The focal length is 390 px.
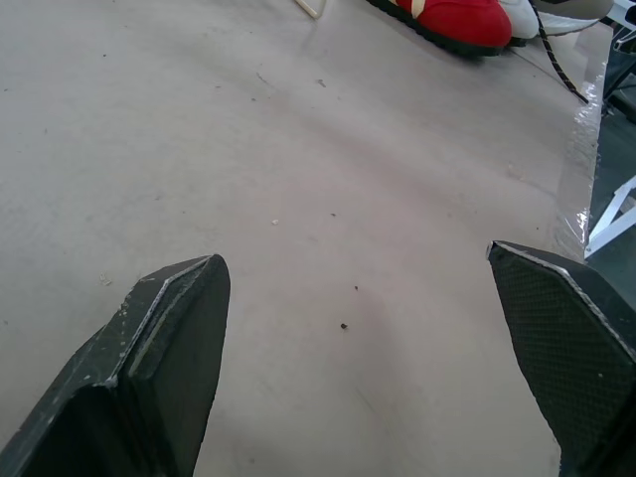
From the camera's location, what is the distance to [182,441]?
6.5 centimetres

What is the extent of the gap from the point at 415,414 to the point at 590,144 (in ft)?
0.877

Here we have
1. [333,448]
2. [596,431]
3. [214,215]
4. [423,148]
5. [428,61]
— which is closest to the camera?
[596,431]

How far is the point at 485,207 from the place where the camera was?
0.622 feet

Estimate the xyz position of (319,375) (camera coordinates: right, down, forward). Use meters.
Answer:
(0.000, 0.040, 0.112)

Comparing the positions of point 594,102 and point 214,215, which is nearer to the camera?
point 214,215

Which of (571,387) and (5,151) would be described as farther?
(5,151)

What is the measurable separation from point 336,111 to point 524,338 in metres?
0.152

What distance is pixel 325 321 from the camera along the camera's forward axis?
12.3 centimetres

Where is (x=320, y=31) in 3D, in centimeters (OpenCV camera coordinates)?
(0.0, -13.9, 26.5)

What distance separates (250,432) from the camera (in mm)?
96

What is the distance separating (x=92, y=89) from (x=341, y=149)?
0.108 metres

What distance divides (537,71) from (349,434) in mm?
375

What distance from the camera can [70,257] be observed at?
0.111 meters

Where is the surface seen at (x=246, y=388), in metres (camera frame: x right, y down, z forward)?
(-0.020, 0.040, 0.103)

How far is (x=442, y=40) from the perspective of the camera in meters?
0.320

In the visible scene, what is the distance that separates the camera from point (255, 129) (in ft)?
0.573

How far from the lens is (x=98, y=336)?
6.2 centimetres

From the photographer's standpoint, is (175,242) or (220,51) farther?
(220,51)

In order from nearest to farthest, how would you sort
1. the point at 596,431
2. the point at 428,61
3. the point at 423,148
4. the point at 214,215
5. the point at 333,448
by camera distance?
the point at 596,431
the point at 333,448
the point at 214,215
the point at 423,148
the point at 428,61

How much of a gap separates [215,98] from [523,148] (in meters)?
0.186

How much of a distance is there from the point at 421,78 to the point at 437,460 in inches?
9.27

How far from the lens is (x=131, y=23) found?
0.657 ft
